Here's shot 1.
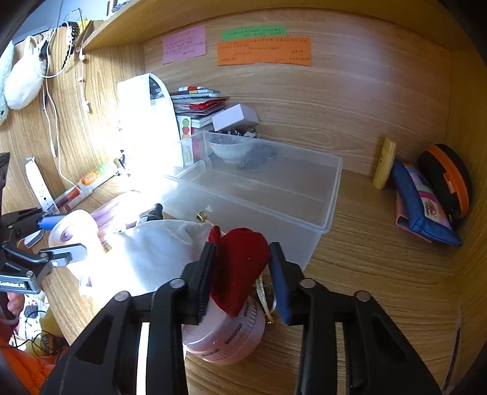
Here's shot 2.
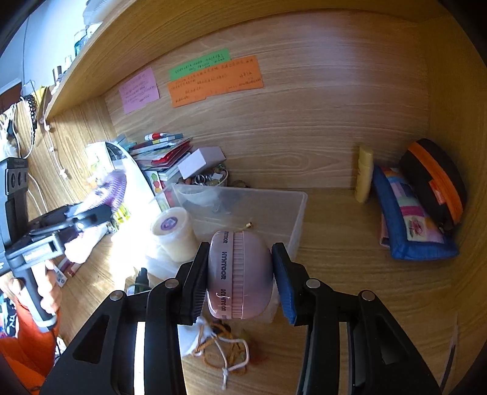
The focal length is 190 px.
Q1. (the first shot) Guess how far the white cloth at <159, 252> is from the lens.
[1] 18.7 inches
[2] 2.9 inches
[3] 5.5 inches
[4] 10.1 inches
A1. [3] 5.5 inches

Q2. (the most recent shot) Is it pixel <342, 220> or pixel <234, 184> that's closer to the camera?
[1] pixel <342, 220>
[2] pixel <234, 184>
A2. [1] pixel <342, 220>

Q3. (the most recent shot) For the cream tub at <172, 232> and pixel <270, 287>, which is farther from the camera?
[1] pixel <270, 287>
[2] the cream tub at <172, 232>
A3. [2] the cream tub at <172, 232>

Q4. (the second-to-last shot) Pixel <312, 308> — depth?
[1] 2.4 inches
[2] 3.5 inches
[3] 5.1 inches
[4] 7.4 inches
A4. [1] 2.4 inches

